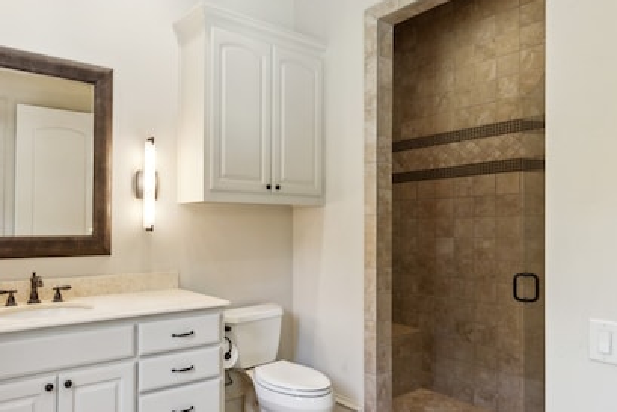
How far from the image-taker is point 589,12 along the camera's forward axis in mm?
1538

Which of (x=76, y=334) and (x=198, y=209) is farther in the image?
(x=198, y=209)

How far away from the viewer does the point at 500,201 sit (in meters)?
3.52

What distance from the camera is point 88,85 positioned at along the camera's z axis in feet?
7.68

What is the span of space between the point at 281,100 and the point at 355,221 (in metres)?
0.86

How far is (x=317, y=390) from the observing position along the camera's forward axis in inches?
91.9

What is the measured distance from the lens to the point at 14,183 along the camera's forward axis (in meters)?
2.07

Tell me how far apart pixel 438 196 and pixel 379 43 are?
150cm

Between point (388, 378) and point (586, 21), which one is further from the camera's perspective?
point (388, 378)

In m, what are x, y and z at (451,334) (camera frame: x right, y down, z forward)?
(1.08, 1.00, 3.71)

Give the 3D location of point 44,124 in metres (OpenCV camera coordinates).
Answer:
(-1.34, -0.41, 2.19)

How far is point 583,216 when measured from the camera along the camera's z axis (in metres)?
1.51

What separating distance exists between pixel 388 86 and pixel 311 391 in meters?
1.79

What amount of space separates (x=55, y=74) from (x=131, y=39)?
0.50 m

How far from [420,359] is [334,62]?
2405 mm

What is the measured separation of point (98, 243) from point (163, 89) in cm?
97

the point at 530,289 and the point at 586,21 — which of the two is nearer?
the point at 586,21

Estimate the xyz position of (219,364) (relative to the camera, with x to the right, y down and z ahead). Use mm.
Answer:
(-443, 782, 2191)

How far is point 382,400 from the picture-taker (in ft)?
8.98

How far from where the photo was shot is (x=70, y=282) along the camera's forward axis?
7.20 ft

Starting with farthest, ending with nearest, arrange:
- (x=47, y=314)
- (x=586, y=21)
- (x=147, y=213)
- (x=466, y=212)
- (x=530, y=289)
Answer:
(x=466, y=212) > (x=530, y=289) > (x=147, y=213) > (x=47, y=314) > (x=586, y=21)

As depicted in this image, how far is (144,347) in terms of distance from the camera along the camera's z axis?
191cm

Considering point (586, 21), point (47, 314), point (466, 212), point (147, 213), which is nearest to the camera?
point (586, 21)
